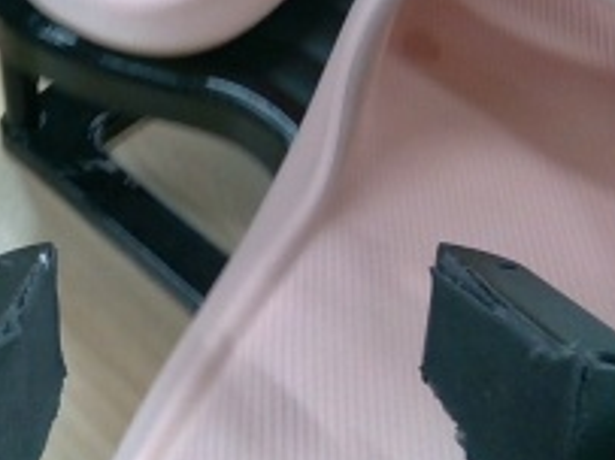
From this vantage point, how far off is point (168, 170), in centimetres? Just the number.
31.8

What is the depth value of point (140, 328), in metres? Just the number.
0.267

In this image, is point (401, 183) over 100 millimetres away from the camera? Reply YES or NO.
YES.

